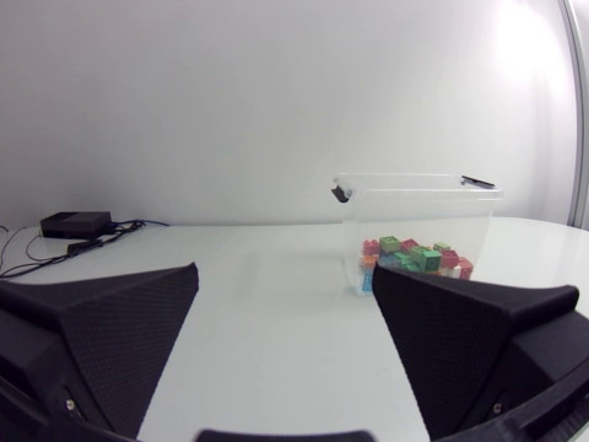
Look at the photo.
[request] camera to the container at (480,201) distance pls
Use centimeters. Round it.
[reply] Approximately 37 cm.
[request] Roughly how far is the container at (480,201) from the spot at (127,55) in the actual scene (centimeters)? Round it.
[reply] Approximately 98 cm.
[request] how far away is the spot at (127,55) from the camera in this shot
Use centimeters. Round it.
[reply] Approximately 64 cm.
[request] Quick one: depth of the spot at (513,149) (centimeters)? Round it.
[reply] Approximately 79 cm.
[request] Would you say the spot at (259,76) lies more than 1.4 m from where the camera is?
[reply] No.
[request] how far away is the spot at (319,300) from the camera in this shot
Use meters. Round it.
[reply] Approximately 0.43 m.
